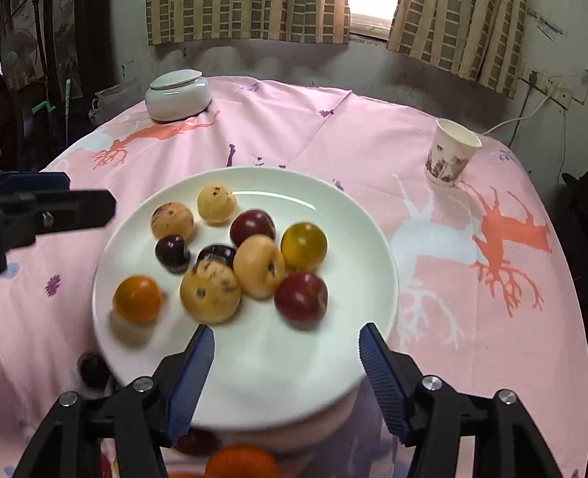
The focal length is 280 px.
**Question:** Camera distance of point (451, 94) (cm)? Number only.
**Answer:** 81.8

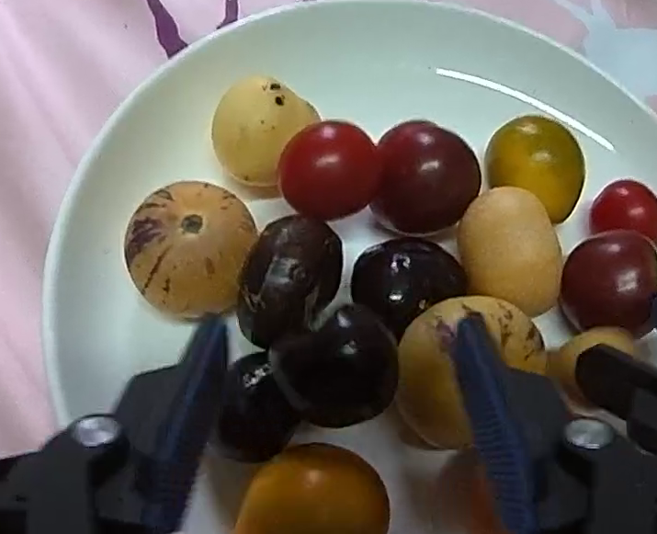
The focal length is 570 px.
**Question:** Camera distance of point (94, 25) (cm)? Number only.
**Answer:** 24.3

